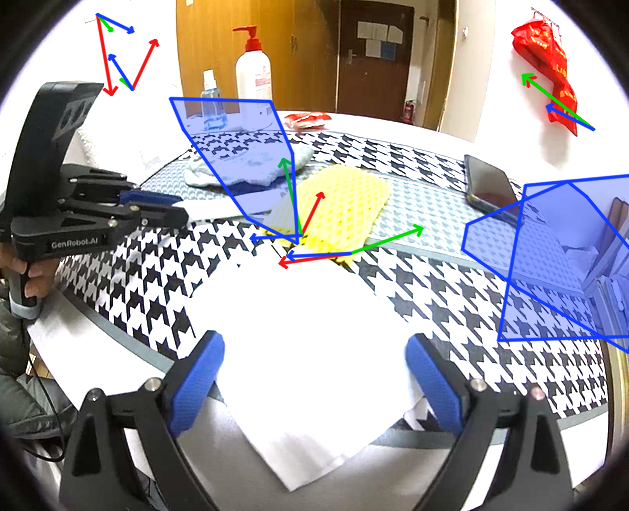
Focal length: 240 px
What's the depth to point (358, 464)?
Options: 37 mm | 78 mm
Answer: 78 mm
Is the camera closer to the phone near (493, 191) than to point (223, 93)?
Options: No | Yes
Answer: Yes
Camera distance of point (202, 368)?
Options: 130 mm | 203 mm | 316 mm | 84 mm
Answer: 84 mm
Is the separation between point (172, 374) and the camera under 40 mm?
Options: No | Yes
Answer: No
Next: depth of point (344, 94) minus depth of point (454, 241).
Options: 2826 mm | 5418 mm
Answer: 2826 mm
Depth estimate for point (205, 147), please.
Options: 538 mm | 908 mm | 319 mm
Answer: 319 mm
